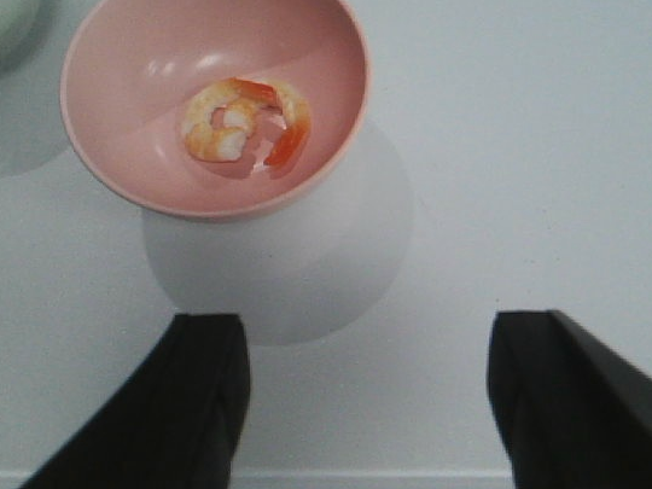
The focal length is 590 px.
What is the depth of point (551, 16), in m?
0.352
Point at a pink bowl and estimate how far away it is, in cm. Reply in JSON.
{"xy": [204, 17], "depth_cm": 30.3}
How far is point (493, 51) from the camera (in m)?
0.342
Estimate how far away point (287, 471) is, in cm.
26.5
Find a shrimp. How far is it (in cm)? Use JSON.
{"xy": [220, 120], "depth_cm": 30.3}
